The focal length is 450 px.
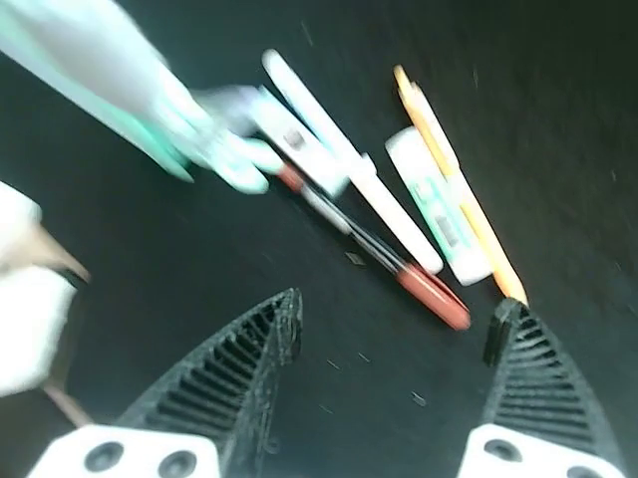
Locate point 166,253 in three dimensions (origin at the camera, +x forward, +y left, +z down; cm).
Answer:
(25.9, 8.4, 1.2)

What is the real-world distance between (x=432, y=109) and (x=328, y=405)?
0.603 feet

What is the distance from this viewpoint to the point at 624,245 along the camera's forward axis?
0.264 m

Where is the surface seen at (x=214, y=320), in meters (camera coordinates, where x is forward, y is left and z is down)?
(0.254, 0.055, 0.049)

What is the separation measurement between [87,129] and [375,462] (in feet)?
0.819

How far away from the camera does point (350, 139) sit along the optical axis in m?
0.271

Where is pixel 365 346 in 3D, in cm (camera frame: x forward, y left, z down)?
(25.3, -2.9, 6.4)

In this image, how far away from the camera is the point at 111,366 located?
248 millimetres

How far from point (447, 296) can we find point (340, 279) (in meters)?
0.060

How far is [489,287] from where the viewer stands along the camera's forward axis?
259mm

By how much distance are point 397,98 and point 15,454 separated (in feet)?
0.957

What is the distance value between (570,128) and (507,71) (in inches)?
2.03

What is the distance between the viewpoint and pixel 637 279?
262 mm

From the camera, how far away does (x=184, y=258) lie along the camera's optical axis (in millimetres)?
259

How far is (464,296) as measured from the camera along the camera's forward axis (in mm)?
259

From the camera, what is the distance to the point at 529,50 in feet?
0.925

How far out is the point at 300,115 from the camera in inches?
10.71

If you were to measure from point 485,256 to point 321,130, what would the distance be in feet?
0.394
